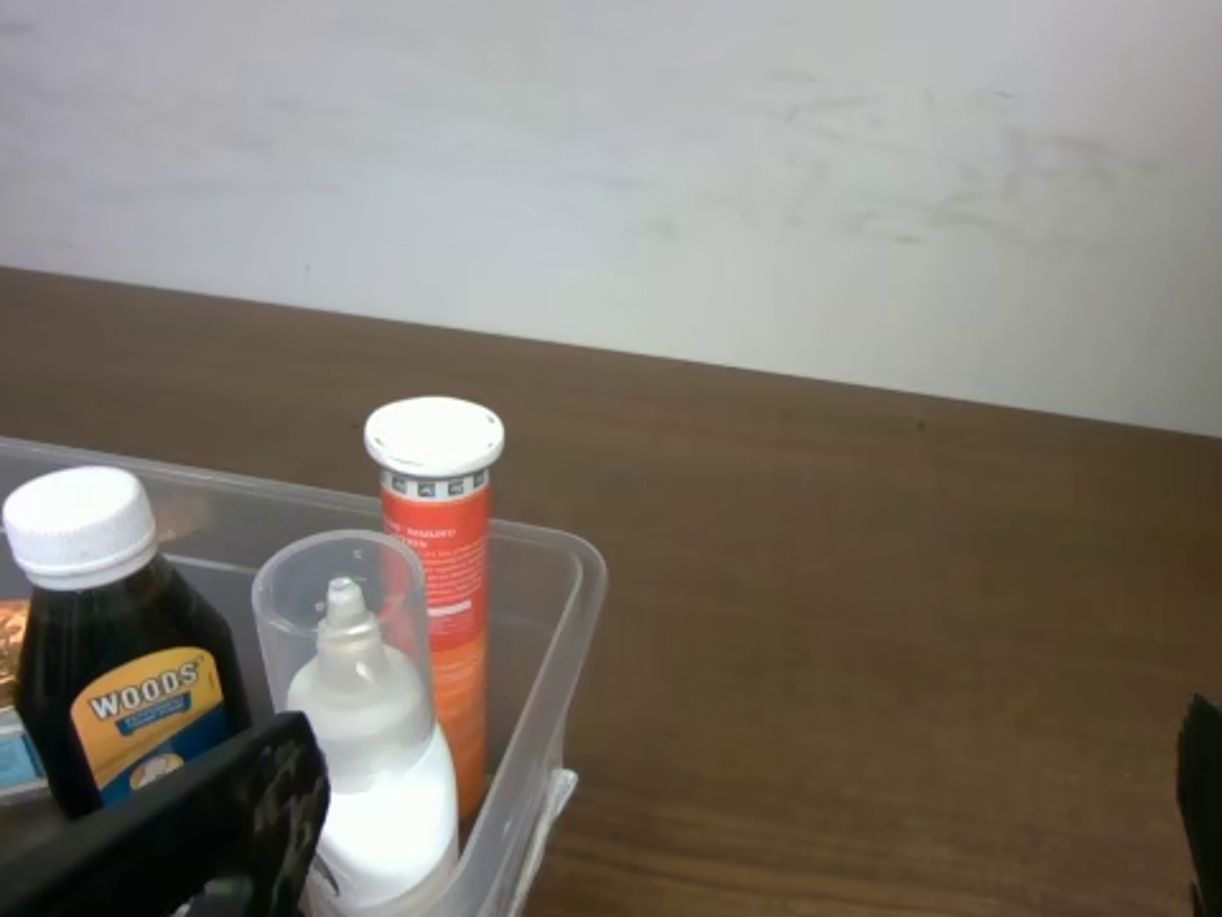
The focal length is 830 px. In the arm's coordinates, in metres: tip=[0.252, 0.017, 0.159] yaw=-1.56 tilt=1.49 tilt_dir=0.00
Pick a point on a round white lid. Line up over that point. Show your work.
Round white lid: at (434, 436)
Where the gripper would land: below the image
Offset right in the image ≈ -0.071 m
Offset up in the image ≈ 0.121 m
Image right, in the arm's axes = (cos(yaw), sin(yaw)) = (cos(-1.56), sin(-1.56)) = (0.011, -1.000)
Image up, in the arm's axes = (-sin(yaw), cos(yaw)) = (1.000, 0.011)
Move = offset right * image right + offset up * image up = -0.071 * (0.011, -1.000) + 0.121 * (1.000, 0.011) = (0.120, 0.072) m
Goal = tip + move = (0.252, 0.017) + (0.120, 0.072) = (0.372, 0.089) m
Distance to move = sqrt(0.120^2 + 0.072^2) = 0.140 m
Lined up already (within 0.02 m)? 0.140 >= 0.02, so no
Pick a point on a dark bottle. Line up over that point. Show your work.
Dark bottle: at (128, 696)
Where the gripper would land: below the image
Offset right in the image ≈ -0.152 m
Offset up in the image ≈ 0.099 m
Image right, in the arm's axes = (cos(yaw), sin(yaw)) = (cos(-1.56), sin(-1.56)) = (0.011, -1.000)
Image up, in the arm's axes = (-sin(yaw), cos(yaw)) = (1.000, 0.011)
Move = offset right * image right + offset up * image up = -0.152 * (0.011, -1.000) + 0.099 * (1.000, 0.011) = (0.097, 0.153) m
Goal = tip + move = (0.252, 0.017) + (0.097, 0.153) = (0.349, 0.170) m
Distance to move = sqrt(0.097^2 + 0.153^2) = 0.181 m
Lined up already (within 0.02 m)? 0.181 >= 0.02, so no
